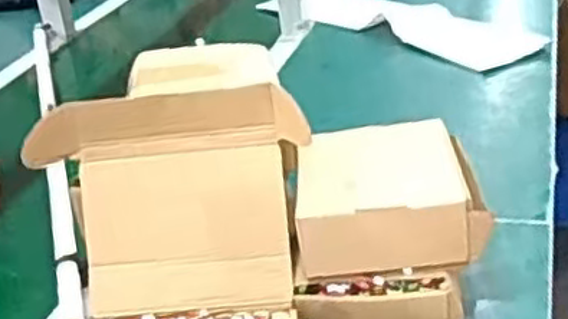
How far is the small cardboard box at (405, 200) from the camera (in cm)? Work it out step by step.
Edge pixels: (294, 217), (491, 217)
Actual size ≈ 16.7 cm
Size in the image = 491 - 294 = 197 px
Focal length ≈ 870 px
Depth = focal length * actual size / size in the image = 870 * 16.7 / 197 = 73.8 cm
